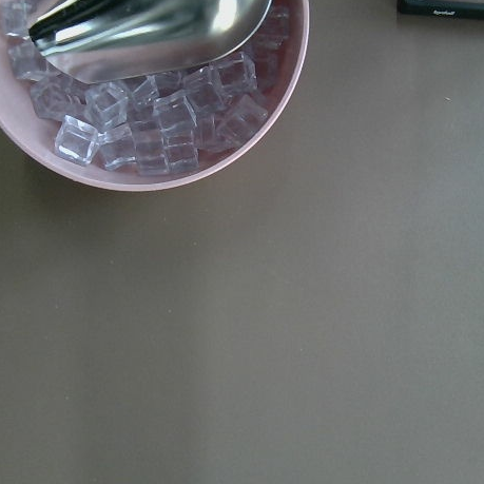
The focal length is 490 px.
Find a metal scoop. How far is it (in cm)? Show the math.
Pixel: (103, 30)
Endpoints: (30, 30), (254, 30)
Apparent span = 254 − 30 = 224 px
Physical span ≈ 13.9 cm
Distance = focal length × physical span ÷ apparent span = 490 × 13.9 ÷ 224 = 30.4 cm
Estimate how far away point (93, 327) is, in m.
0.37
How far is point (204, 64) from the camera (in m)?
0.31
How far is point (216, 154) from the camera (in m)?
0.32
